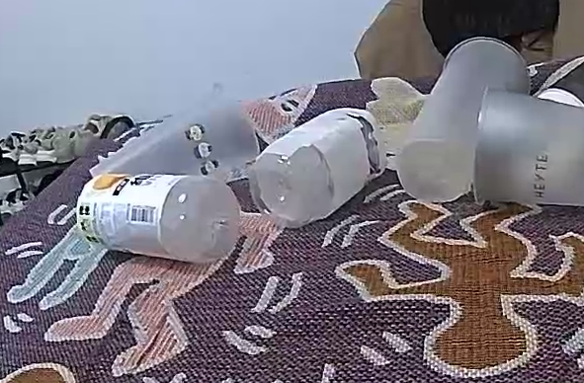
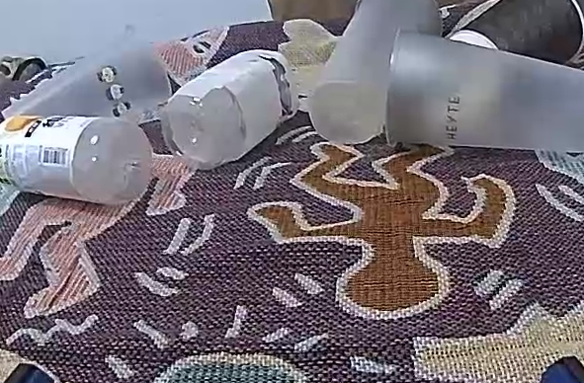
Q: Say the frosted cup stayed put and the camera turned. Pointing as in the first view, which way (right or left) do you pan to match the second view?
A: right
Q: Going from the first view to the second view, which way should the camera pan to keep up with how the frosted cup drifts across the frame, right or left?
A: left
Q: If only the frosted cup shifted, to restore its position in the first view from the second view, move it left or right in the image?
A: right
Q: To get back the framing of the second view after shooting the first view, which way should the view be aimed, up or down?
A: down
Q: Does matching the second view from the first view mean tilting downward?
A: yes
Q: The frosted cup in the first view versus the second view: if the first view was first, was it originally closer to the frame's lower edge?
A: yes
